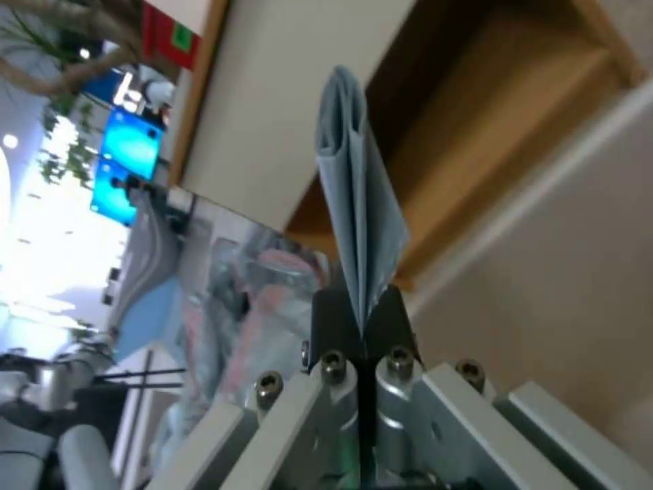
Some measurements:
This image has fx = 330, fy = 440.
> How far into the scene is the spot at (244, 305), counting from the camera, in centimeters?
The spot at (244, 305) sits about 119.6 cm away.
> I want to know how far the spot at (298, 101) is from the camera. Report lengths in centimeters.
Roughly 37.5 cm from the viewpoint.
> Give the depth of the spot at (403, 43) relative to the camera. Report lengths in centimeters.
I'd estimate 66.9 cm.
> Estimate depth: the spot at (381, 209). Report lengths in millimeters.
Depth: 118 mm.
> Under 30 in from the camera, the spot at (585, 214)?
yes
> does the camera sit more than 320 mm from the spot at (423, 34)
yes
